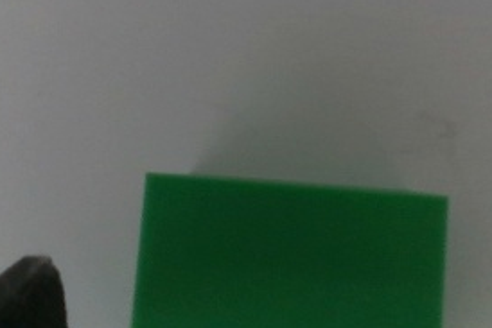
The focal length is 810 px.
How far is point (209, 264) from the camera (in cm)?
14.3
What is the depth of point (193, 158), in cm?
17.6
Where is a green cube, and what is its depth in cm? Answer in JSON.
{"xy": [291, 298], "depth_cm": 14.2}
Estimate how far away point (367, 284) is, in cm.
14.3
